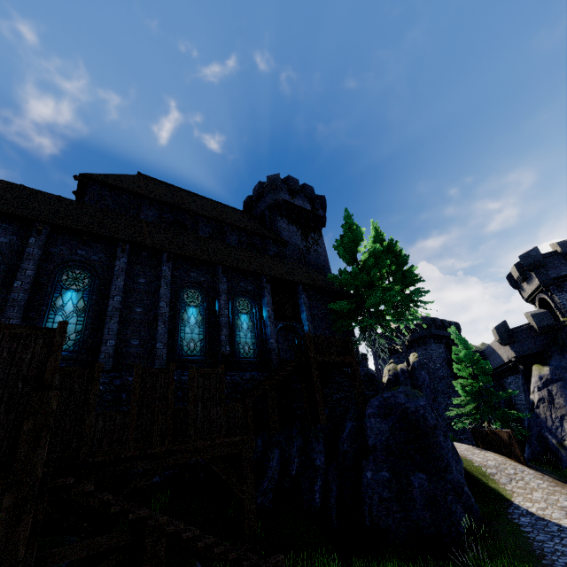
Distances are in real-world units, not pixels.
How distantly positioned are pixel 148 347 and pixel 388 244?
19851 millimetres

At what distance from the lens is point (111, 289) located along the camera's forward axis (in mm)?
12117

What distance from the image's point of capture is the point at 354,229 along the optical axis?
2062 cm

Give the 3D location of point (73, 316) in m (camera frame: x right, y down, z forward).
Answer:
(-8.37, 1.32, 11.27)

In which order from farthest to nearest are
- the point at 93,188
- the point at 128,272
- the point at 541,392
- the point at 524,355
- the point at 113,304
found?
the point at 524,355, the point at 541,392, the point at 93,188, the point at 128,272, the point at 113,304

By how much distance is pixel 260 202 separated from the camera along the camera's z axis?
29.9 m

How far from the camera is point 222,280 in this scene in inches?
621

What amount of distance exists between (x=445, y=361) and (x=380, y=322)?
30429mm

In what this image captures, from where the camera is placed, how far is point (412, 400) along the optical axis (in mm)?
13602

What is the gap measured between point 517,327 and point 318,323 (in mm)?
21337

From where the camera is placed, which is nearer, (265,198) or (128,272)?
(128,272)

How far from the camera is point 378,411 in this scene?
13453 mm

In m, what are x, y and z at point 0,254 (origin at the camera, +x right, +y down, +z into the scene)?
(-10.69, -1.09, 10.70)

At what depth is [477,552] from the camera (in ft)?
33.8

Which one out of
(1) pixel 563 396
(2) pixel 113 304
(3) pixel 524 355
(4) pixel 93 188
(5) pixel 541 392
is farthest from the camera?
(3) pixel 524 355

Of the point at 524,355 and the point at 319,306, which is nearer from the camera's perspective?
the point at 319,306

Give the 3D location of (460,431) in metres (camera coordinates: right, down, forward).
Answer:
(22.40, 18.70, 35.94)

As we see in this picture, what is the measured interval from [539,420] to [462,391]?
5.40 meters

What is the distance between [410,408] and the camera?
1329 centimetres

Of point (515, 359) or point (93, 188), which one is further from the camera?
point (515, 359)

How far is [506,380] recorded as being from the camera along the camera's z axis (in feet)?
109

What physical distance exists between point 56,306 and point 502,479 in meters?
25.2

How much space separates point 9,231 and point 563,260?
39.9 meters
